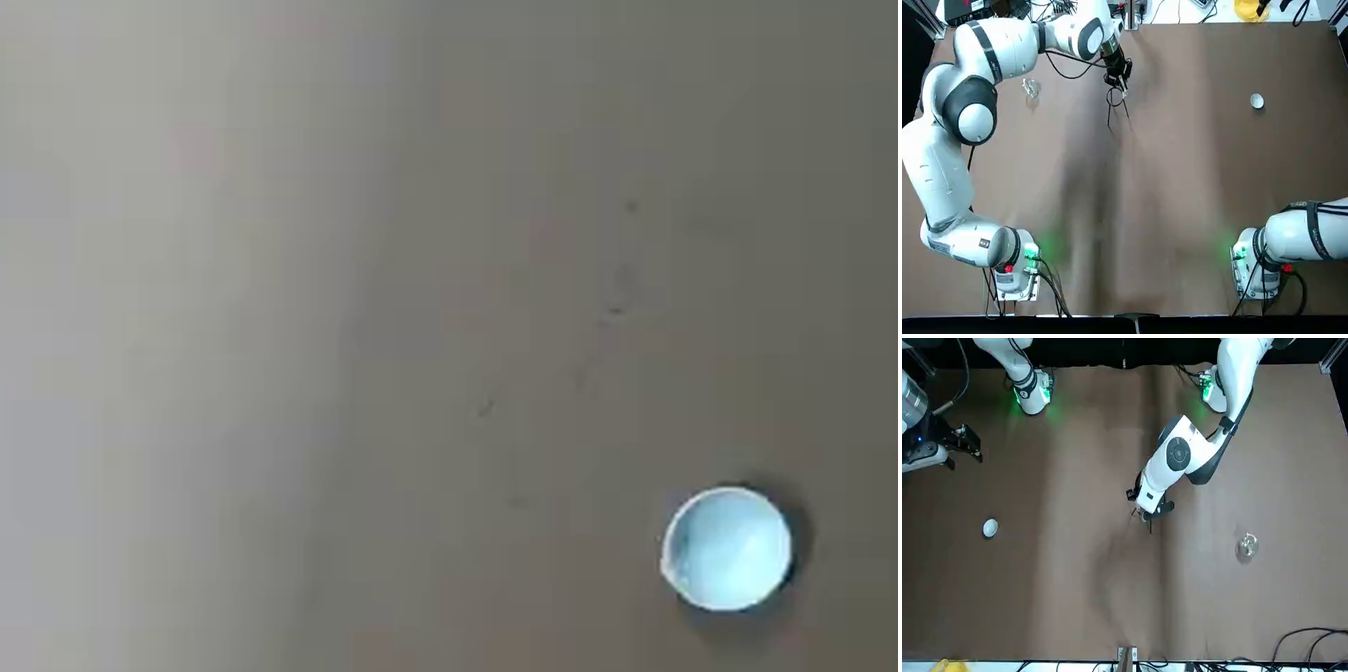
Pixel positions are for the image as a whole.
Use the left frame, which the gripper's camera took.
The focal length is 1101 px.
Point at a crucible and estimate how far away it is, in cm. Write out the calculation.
Position in the image: (732, 551)
Edge pixels: (663, 548), (791, 548)
Span in the image = 791 - 663 = 128 px
Actual span ≈ 6.6 cm
Distance from the camera = focal length · actual span / span in the image = 1101 · 6.6 / 128 = 56.8 cm
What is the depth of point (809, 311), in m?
0.588
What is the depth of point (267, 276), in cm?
59.6
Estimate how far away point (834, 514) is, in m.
0.599
